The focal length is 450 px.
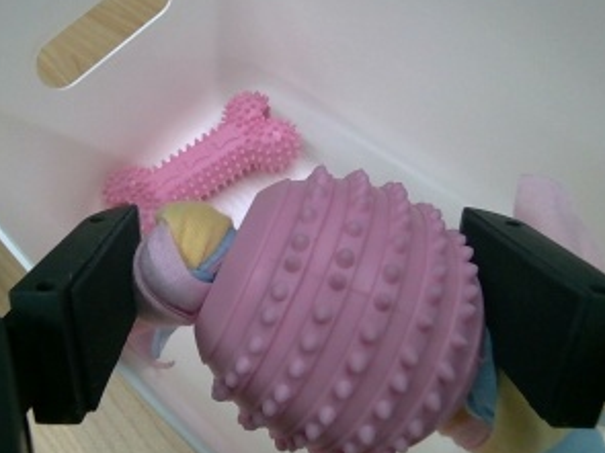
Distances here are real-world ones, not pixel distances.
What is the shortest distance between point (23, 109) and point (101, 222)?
0.152 meters

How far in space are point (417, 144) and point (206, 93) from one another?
0.137 meters

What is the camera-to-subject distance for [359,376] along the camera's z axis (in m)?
0.071

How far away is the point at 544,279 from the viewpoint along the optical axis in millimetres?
72

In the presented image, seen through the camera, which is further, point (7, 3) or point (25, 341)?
point (7, 3)

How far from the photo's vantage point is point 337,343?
7.0 centimetres

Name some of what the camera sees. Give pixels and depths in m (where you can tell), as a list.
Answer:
- pastel rope knot (181, 253)
- pink studded bone toy (212, 158): 0.253 m
- pink studded ball (345, 314): 0.070 m

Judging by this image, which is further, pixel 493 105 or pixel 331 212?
pixel 493 105

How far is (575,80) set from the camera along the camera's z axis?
17.8 centimetres

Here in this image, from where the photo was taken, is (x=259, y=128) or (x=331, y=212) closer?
(x=331, y=212)

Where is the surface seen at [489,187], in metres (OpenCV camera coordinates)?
(0.098, -0.021, 0.246)

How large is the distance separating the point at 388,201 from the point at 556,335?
1.28 inches

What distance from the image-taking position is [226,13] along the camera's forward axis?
256 millimetres

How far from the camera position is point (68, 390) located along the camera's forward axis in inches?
2.53

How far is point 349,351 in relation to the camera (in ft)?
0.229

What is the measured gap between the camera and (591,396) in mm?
70

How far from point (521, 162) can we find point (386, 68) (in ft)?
0.264

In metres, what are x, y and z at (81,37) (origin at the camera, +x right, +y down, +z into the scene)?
(-0.182, -0.155, 0.346)
